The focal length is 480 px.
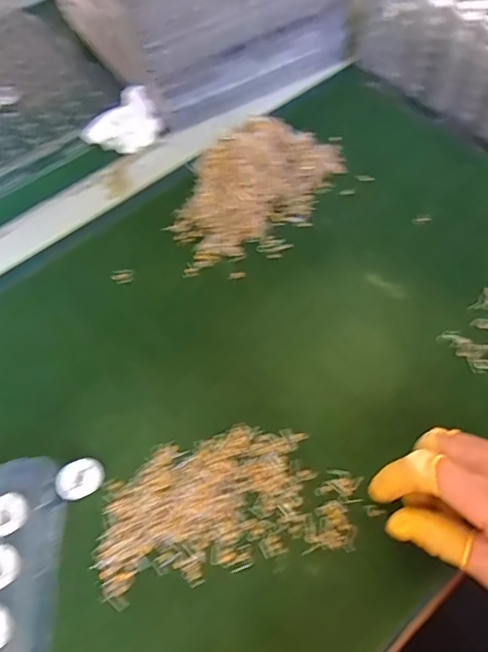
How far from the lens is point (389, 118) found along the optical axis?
48.2cm

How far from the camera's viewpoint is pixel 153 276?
40.2cm

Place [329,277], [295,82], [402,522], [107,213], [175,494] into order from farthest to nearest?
[295,82] > [107,213] > [329,277] > [175,494] > [402,522]

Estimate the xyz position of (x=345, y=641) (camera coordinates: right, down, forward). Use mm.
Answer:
(57, 177, 270)

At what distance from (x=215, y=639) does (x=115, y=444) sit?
0.441 ft

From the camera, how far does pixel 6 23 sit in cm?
66.2

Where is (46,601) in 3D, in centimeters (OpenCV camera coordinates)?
(-11.5, 16.1, 28.0)

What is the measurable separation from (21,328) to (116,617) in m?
0.221

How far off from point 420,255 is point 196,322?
0.646 feet

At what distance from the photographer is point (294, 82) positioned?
1.682 ft

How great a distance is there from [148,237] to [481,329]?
0.283 m

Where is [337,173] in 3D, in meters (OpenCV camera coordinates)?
(0.088, -0.143, 0.449)

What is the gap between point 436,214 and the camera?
0.432m

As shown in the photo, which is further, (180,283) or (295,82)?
(295,82)

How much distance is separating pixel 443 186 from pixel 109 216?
311 mm

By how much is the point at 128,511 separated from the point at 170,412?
0.232ft

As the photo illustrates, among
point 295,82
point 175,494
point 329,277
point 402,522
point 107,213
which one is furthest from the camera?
point 295,82

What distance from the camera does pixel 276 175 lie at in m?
0.423

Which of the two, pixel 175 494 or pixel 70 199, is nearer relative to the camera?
pixel 175 494

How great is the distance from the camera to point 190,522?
0.986 ft

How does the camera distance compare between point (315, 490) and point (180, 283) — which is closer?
point (315, 490)

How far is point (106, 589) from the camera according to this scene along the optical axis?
28.3 centimetres

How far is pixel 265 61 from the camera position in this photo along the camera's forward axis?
48.7 cm
